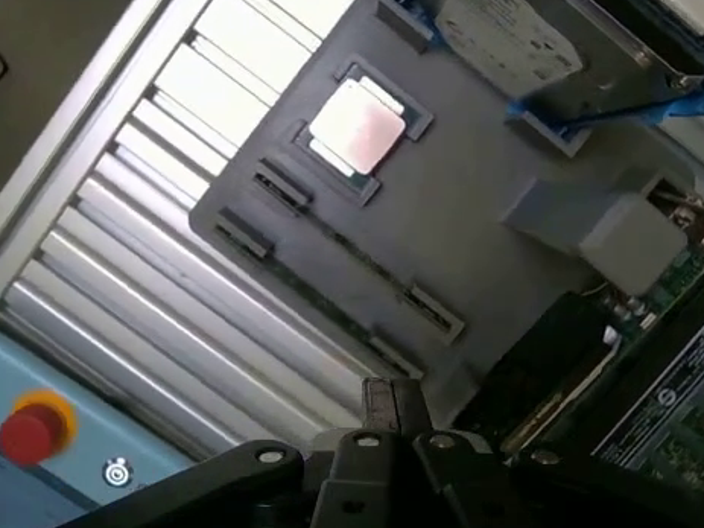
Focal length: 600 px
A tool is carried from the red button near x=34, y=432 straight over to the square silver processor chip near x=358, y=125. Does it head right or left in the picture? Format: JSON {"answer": "right"}
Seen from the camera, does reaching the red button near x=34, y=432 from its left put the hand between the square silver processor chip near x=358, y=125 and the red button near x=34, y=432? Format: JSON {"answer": "no"}
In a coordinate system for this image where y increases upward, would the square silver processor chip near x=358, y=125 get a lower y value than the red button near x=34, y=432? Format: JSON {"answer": "no"}
